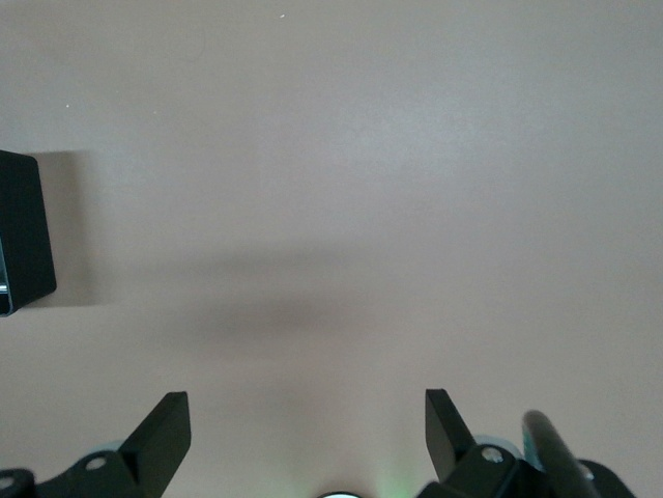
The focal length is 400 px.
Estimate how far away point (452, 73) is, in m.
0.592
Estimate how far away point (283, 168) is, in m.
0.625
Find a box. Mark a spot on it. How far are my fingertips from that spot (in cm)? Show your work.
Where the fingertips would meet: at (307, 396), depth ≈ 16.4 cm
Box: at (20, 232), depth ≈ 58.4 cm
Forward = object depth - fingertip depth = 58.4 - 16.4 = 42.0 cm
Right of the fingertips ≈ -45.1 cm
Down from the fingertips ≈ -8.6 cm
Total distance = sqrt(forward^2 + right^2 + down^2) = sqrt(42.0^2 + (-45.1)^2 + (-8.6)^2) = 62.2 cm
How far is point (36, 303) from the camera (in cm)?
67.9
